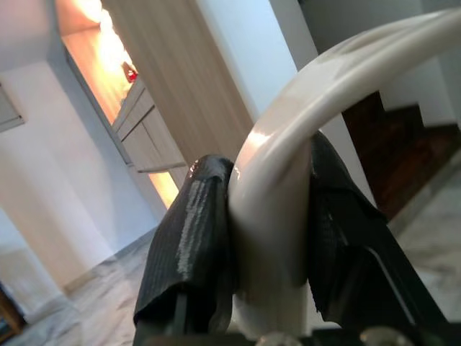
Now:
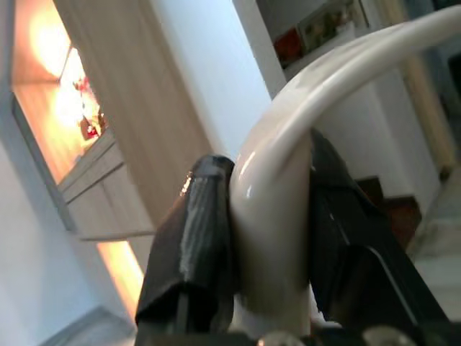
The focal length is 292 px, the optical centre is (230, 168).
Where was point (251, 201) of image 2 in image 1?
moved
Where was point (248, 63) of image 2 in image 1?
out of view
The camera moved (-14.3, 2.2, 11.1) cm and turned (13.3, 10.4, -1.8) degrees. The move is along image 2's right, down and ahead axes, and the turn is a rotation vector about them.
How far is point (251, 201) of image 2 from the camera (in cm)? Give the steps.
In image 1: it moved, so can't triangulate
Depth by eye: about 6.5 cm
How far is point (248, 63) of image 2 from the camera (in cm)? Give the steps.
In image 1: out of view, so can't triangulate
Depth by eye: about 103.3 cm
